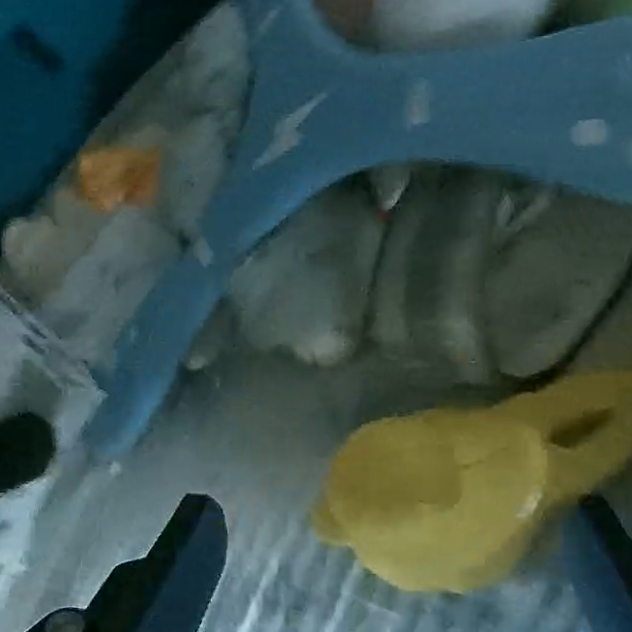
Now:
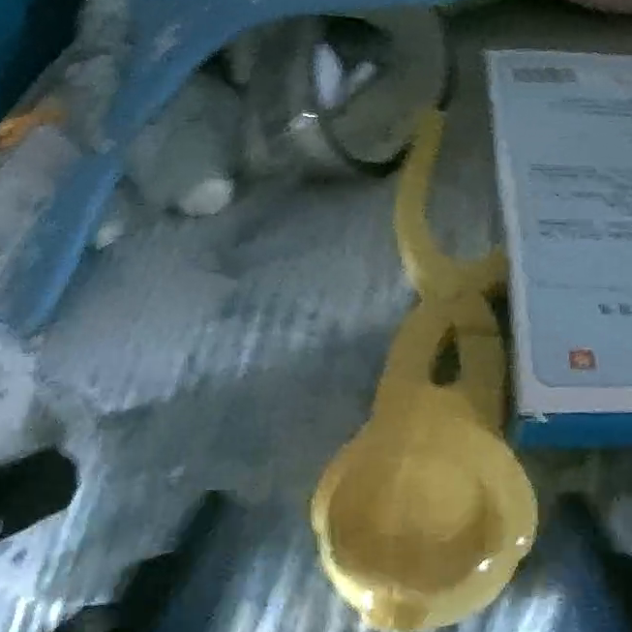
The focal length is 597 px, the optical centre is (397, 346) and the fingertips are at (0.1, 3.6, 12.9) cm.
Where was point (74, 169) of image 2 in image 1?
[166, 271]
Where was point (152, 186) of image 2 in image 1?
[260, 322]
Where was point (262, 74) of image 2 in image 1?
[415, 201]
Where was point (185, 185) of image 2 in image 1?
[300, 331]
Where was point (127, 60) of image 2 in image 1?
[237, 135]
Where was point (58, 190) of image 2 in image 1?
[148, 292]
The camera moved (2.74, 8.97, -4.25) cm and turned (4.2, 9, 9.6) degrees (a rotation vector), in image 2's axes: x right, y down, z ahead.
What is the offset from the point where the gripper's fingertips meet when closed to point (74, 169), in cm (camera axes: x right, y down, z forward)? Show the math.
Match in image 1: (166, 271)
Lens distortion: too large to triangulate
Estimated depth ≈ 22.5 cm
Right of the camera ≈ -14.1 cm
Down from the camera ≈ -7.7 cm
Offset = (right, down, depth) - fingertips = (-14.1, -7.7, 22.5) - (0.1, 3.6, 12.9) = (-14.2, -11.3, 9.6) cm
Would closing now pinch that exact spot? no
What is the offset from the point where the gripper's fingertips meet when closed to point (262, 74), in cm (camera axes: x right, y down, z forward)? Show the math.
Match in image 1: (415, 201)
Lens distortion: too large to triangulate
Estimated depth ≈ 23.6 cm
Right of the camera ≈ -5.8 cm
Down from the camera ≈ -11.9 cm
Offset = (right, down, depth) - fingertips = (-5.8, -11.9, 23.6) - (0.1, 3.6, 12.9) = (-5.9, -15.5, 10.7) cm
Would closing now pinch that exact spot? no
